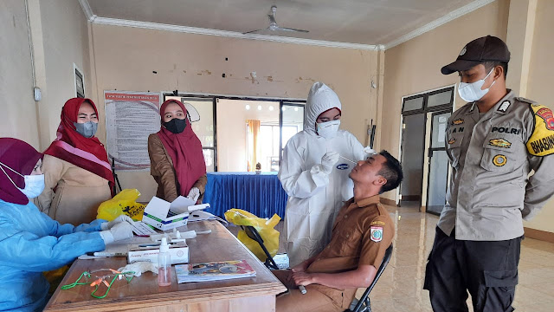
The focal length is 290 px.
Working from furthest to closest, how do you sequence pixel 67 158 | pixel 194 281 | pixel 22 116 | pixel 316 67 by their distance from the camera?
1. pixel 316 67
2. pixel 22 116
3. pixel 67 158
4. pixel 194 281

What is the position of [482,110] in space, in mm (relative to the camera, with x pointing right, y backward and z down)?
(1004, -1393, -222)

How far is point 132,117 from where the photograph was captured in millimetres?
5336

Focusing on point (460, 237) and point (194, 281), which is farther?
point (460, 237)

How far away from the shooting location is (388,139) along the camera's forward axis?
6.41 meters

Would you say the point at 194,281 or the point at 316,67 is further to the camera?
the point at 316,67

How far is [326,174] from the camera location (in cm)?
151

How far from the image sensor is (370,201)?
1430 mm

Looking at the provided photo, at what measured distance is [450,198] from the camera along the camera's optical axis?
4.76 feet

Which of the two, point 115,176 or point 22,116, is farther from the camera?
point 115,176

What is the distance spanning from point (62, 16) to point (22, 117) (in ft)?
6.28

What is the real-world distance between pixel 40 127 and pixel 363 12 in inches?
188

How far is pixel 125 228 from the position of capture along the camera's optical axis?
4.14 feet

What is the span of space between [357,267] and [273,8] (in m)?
4.44

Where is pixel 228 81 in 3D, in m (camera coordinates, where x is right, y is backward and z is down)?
(-0.99, -5.77, -1.51)

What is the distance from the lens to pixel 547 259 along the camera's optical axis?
10.1 feet

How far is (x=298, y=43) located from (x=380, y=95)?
2.25 m

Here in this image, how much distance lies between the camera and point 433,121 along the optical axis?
535 cm

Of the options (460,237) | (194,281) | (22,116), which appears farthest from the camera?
(22,116)

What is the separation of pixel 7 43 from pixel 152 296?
2.20 m

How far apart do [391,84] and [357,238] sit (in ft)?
18.9

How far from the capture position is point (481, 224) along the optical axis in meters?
1.28

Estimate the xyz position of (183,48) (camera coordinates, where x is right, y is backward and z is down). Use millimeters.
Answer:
(-1800, -5516, -2085)
